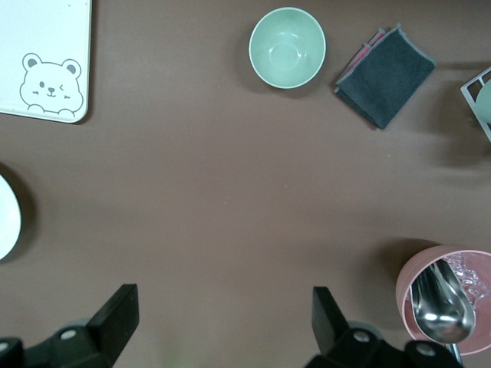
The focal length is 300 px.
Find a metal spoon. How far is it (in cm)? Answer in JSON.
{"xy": [443, 312], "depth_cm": 52.6}
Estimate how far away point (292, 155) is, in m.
0.547
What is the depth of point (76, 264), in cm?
59.9
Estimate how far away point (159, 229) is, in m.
0.580
